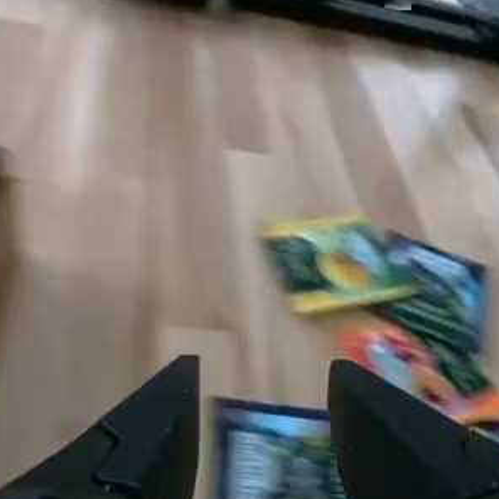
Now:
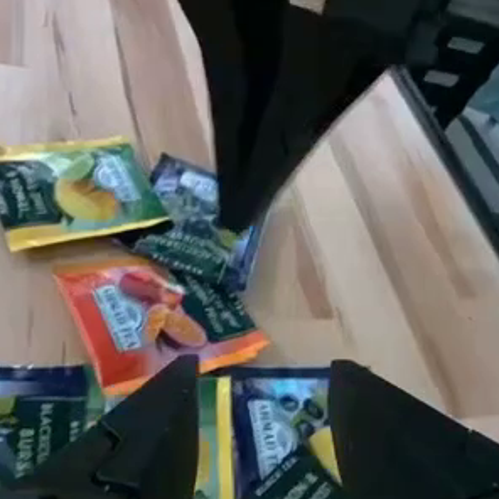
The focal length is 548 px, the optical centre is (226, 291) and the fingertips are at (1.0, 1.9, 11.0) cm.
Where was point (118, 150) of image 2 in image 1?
[357, 227]
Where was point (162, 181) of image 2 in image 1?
[397, 255]
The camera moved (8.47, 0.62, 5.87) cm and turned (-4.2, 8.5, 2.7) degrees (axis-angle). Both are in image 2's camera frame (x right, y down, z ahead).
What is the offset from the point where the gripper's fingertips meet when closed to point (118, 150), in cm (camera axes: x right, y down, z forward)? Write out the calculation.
Match in image 1: (357, 227)
Lens distortion: small
With the camera's turn undone = (357, 227) rotated by (4.2, -8.5, -2.7) degrees = (270, 184)
Shift in x = 270 - 118 = 152 px
Pixels from centre = 270 - 226 = 44 px
Depth = (focal length * move right - pixels from centre * move ahead) / shift = (548 * 8.47 - 44 * 5.87) / 152 = (4641.56 - 258.28) / 152 = 4383.28 / 152 = 28.8 cm
Right of the camera = (x - centre x) * depth / focal length = (118 - 226) * 28.8 / 548 = -5.7 cm
Down from the camera = (y - centre y) * depth / focal length = (150 - 291) * 28.8 / 548 = -7.4 cm
From the fingertips = (right, down, depth) - fingertips = (-5.7, -7.4, 28.8) - (1.0, 1.9, 11.0) = (-6.7, -9.3, 17.8) cm
Between the fingers? no
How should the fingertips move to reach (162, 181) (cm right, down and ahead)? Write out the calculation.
Match in image 1: (397, 255)
Lens distortion: small
With the camera's turn undone = (397, 255) rotated by (4.2, -8.5, -2.7) degrees = (309, 210)
Shift in x = 309 - 162 = 147 px
Pixels from centre = 309 - 226 = 83 px
Depth = (focal length * move right - pixels from centre * move ahead) / shift = (548 * 8.47 - 83 * 5.87) / 147 = (4641.56 - 487.21) / 147 = 4154.35 / 147 = 28.3 cm
Right of the camera = (x - centre x) * depth / focal length = (162 - 226) * 28.3 / 548 = -3.3 cm
Down from the camera = (y - centre y) * depth / focal length = (181 - 291) * 28.3 / 548 = -5.7 cm
From the fingertips = (right, down, depth) - fingertips = (-3.3, -5.7, 28.3) - (1.0, 1.9, 11.0) = (-4.3, -7.6, 17.3) cm
Between the fingers? no
